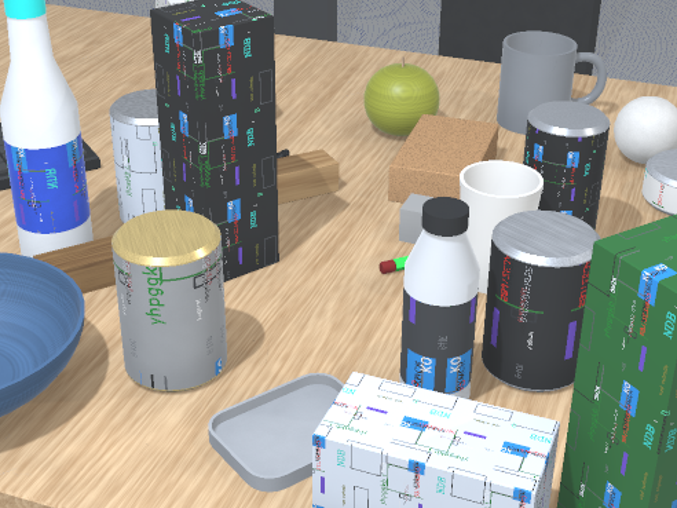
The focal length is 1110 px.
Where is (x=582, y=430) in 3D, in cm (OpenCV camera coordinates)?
(14.0, 10.1, 64.1)

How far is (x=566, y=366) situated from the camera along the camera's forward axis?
77.6 cm

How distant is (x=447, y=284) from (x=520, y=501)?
0.16 m

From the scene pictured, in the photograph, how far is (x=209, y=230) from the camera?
2.491ft

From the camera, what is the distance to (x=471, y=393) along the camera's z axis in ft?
2.58

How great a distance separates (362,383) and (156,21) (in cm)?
33.7

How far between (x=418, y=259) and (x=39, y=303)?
0.30m

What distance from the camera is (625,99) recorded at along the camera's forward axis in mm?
1249

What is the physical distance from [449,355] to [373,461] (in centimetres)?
13.8

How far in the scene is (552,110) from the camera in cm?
91.2

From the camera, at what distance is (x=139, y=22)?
1.46m

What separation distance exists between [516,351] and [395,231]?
241mm

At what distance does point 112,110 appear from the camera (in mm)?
940

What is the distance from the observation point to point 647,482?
23.74 inches

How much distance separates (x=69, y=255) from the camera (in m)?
0.89

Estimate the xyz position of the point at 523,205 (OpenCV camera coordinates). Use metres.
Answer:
(0.141, -0.037, 0.849)

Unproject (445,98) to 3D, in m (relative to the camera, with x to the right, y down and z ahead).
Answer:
(0.120, -0.175, 1.248)
